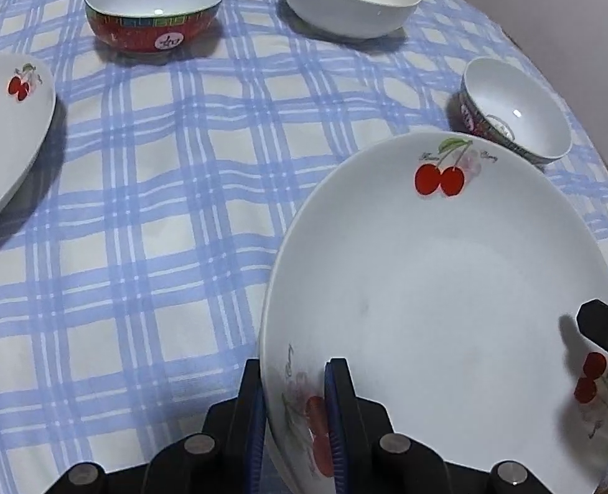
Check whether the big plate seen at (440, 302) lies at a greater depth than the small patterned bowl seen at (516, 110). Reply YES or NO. NO
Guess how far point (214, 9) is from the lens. 0.240m
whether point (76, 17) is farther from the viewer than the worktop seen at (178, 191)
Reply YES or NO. YES
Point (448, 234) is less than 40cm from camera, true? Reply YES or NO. YES
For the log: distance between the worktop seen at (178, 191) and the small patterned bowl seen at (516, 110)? 0.310m
